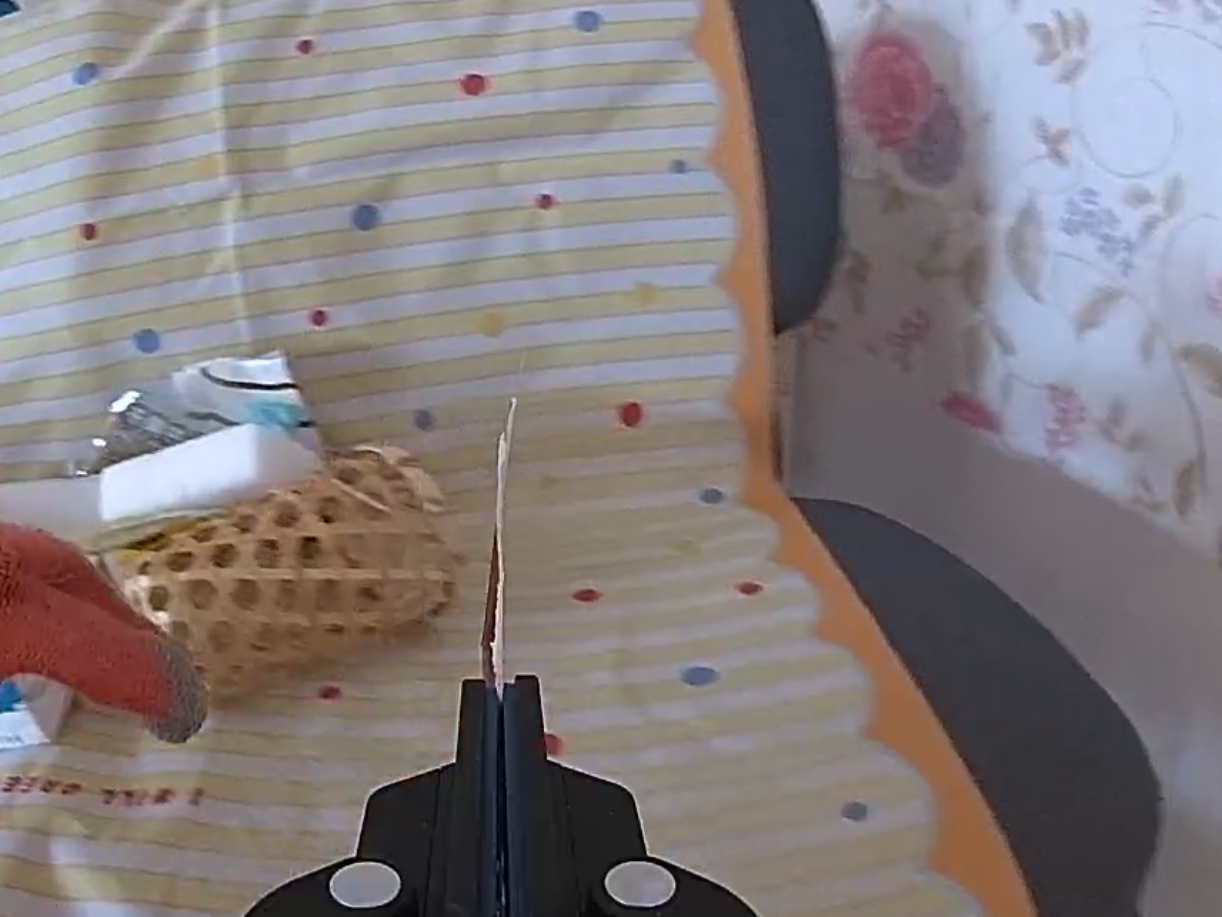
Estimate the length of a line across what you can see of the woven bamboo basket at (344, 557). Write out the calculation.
True span ≈ 7.6 cm
Edges: (260, 497), (332, 658)
Apparent span = √((332 - 260)² + (658 - 497)²) = 176 px
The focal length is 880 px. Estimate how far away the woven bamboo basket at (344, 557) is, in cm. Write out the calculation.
Distance = focal length × true span / apparent span = 880 × 7.6 / 176 = 38.0 cm
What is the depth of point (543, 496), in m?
0.520
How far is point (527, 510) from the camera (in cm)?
51.8
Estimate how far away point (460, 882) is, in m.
0.083
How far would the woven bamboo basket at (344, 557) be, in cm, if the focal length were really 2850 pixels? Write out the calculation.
Distance = focal length × true span / apparent span = 2850 × 7.6 / 176 = 123.1 cm
